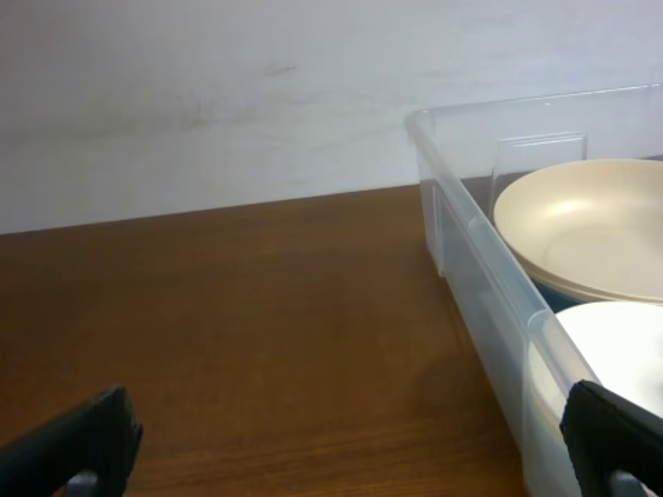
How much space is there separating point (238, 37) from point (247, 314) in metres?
0.332

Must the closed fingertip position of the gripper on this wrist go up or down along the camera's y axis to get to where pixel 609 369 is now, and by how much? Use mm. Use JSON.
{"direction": "down", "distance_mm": 35}

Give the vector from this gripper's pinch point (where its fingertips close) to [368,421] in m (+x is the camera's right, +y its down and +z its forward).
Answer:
(0.020, 0.081, 0.201)

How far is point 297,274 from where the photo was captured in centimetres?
46.4

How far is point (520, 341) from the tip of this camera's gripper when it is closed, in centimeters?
16.5

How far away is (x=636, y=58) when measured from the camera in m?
0.553

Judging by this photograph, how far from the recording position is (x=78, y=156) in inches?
23.54

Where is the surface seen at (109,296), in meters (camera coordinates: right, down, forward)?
(-0.229, 0.049, 0.474)

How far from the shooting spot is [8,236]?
0.641 metres

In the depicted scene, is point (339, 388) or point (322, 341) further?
point (322, 341)

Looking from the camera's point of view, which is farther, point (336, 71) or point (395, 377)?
point (336, 71)

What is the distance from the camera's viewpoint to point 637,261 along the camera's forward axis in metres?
0.361

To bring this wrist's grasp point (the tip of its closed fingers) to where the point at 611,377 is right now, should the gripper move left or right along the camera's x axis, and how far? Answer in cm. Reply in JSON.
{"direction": "right", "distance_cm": 15.7}

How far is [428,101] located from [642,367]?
1.386 feet

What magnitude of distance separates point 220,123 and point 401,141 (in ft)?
0.777

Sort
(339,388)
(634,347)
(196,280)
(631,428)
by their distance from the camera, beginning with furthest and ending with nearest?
1. (196,280)
2. (339,388)
3. (634,347)
4. (631,428)

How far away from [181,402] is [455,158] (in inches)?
12.96

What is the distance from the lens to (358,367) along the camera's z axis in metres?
0.339

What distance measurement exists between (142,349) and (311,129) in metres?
0.340

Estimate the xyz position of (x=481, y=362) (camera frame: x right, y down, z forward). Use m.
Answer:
(0.111, 0.084, 0.325)

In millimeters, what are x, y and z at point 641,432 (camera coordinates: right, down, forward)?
(50, 30, 69)

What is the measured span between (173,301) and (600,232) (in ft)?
1.338

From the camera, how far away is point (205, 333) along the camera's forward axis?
401 mm

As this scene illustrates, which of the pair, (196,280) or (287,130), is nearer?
(196,280)

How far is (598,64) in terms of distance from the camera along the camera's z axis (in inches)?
21.88

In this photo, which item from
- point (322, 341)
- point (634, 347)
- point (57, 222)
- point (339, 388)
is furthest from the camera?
point (57, 222)

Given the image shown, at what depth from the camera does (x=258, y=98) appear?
0.568 meters
